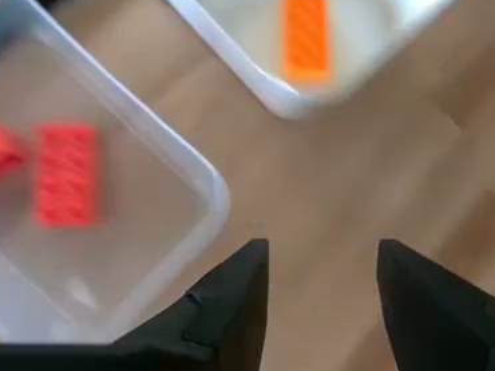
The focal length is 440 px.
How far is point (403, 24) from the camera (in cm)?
32.8
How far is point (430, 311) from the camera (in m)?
0.08
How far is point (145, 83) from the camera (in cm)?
30.4
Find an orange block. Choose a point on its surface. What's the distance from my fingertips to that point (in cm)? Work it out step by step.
Where the fingertips would meet: at (330, 262), depth ≈ 11.0 cm
Orange block: at (307, 63), depth ≈ 29.9 cm
Ahead = object depth − fingertip depth = 29.9 − 11.0 = 18.9 cm
Right of the fingertips ≈ 0.1 cm
Down from the fingertips ≈ -10.4 cm
Distance = √(ahead² + right² + down²) = √(18.9² + 0.1² + (-10.4)²) = 21.6 cm
